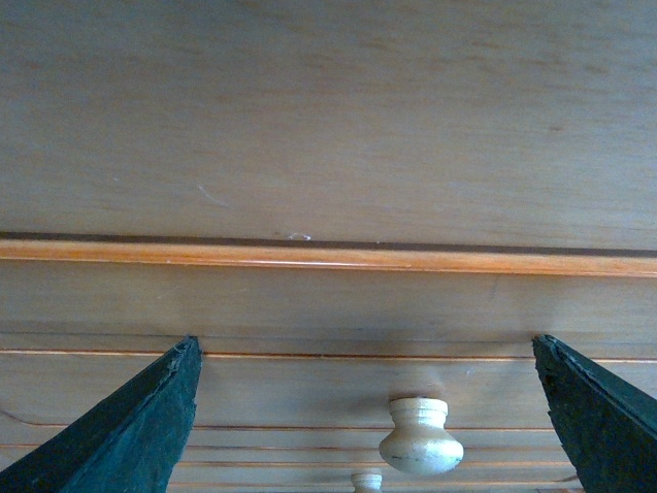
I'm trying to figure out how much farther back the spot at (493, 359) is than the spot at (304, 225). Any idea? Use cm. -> 3.9 cm
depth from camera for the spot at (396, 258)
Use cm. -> 7.6 cm
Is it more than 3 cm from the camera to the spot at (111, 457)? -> yes
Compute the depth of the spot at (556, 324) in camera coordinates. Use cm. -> 9.5 cm
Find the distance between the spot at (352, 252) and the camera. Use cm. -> 7.5 cm
